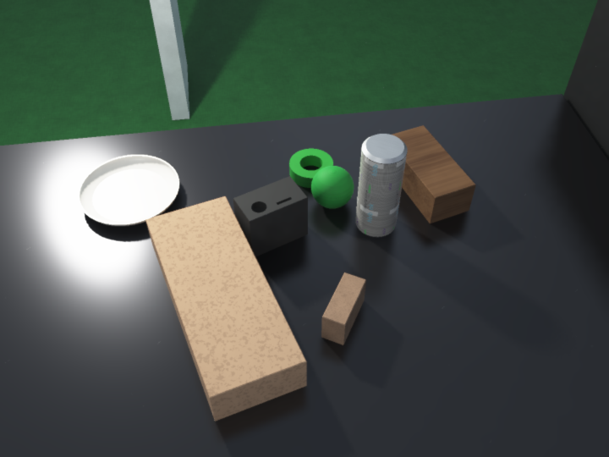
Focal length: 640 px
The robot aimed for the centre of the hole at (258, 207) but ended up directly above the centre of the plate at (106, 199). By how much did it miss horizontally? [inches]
8in

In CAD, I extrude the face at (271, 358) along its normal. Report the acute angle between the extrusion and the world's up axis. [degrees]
0 deg

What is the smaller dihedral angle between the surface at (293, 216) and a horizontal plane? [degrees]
90 deg

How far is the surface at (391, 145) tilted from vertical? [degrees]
90 deg

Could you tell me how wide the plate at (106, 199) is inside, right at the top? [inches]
5in

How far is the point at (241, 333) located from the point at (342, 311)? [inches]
4in

